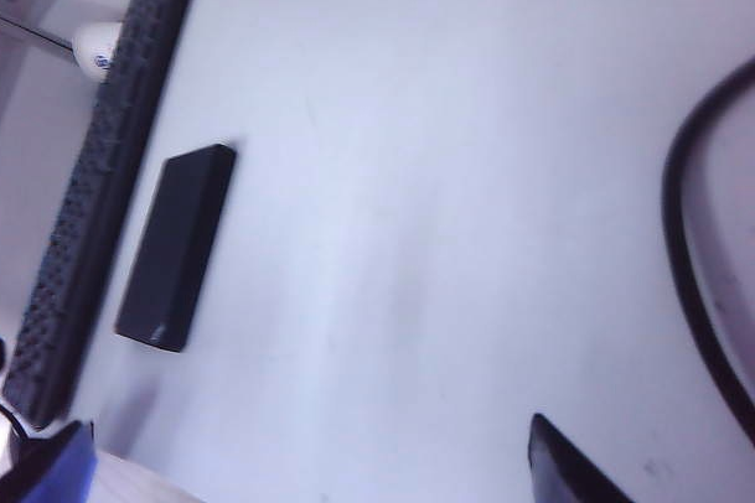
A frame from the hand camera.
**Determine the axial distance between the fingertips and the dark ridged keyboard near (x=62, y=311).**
25.5 cm

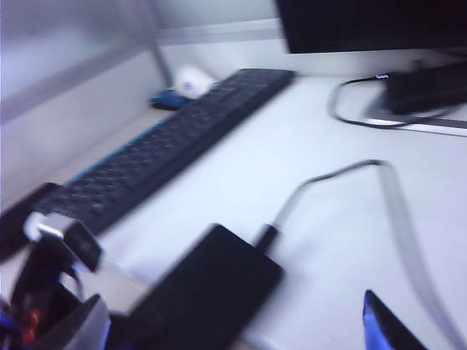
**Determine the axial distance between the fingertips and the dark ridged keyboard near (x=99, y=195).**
31.8 cm

